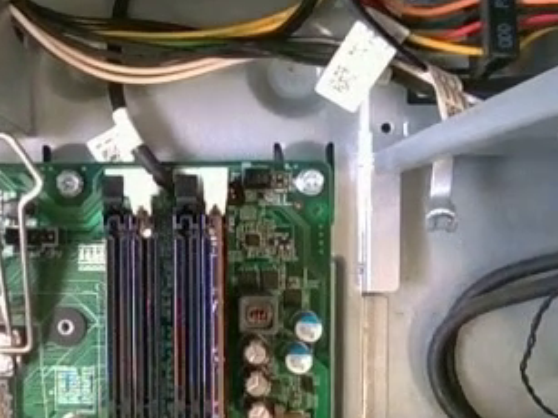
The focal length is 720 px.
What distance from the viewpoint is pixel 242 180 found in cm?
21.5

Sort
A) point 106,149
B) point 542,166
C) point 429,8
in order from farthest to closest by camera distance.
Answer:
point 542,166 > point 106,149 > point 429,8

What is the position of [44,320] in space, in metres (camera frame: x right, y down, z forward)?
(-0.071, 0.034, 0.210)

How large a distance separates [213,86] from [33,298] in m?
0.086

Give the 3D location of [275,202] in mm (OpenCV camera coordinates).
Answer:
(-2, -2, 219)

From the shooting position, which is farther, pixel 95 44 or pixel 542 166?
pixel 542 166

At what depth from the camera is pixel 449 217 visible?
0.196 m

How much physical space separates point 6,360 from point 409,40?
0.146 meters

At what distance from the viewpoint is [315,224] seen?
22.1 centimetres

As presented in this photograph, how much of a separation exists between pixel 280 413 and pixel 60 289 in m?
0.076

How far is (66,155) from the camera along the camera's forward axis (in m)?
0.222

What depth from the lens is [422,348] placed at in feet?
0.780

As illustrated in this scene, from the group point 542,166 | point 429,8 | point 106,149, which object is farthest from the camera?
point 542,166

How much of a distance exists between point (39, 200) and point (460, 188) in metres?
0.132

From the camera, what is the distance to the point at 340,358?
22.9cm

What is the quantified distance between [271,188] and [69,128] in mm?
66

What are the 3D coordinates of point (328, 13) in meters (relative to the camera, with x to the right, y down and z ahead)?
(0.014, -0.058, 0.225)

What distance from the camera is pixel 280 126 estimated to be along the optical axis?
0.756ft

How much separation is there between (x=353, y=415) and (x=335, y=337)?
26 millimetres

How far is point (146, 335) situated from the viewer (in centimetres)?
20.7

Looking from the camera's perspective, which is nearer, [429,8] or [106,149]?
[429,8]

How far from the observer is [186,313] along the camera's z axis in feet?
0.683

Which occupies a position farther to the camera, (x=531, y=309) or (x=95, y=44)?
(x=531, y=309)
